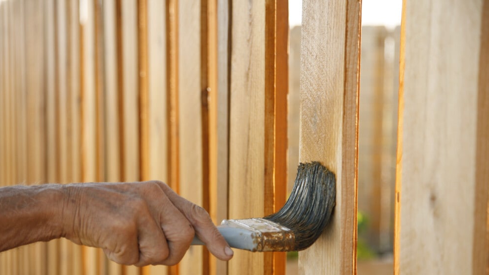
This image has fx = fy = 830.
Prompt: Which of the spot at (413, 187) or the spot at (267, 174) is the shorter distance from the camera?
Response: the spot at (413, 187)

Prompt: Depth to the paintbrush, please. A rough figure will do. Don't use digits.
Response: ninety-three centimetres

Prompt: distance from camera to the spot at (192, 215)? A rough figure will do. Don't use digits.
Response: ninety-seven centimetres

